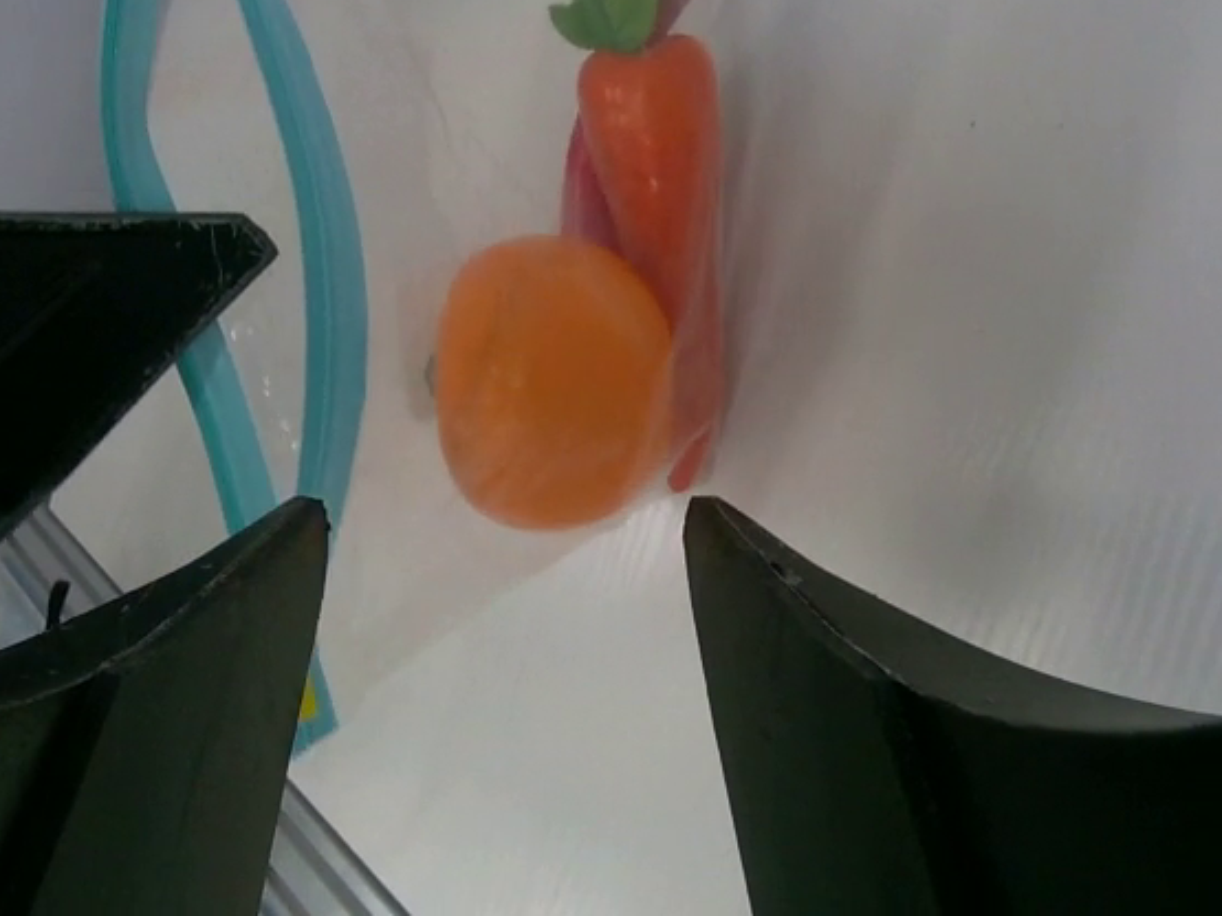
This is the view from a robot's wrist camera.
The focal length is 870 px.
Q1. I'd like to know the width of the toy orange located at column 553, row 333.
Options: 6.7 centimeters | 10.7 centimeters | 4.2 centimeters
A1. 6.7 centimeters

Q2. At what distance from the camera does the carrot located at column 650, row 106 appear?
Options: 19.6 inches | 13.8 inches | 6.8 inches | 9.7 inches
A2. 9.7 inches

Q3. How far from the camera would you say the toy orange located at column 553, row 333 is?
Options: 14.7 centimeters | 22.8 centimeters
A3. 22.8 centimeters

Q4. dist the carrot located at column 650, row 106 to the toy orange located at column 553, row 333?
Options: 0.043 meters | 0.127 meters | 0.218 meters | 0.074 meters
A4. 0.074 meters

